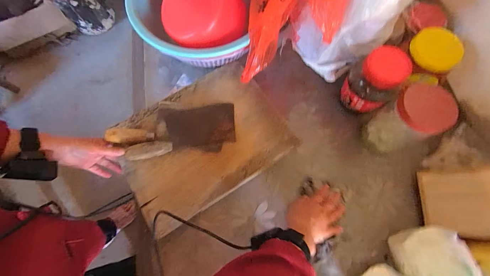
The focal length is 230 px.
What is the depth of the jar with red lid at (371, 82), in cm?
53.4
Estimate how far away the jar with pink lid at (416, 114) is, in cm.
49.9
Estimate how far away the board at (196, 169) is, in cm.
54.4
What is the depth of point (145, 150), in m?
0.491
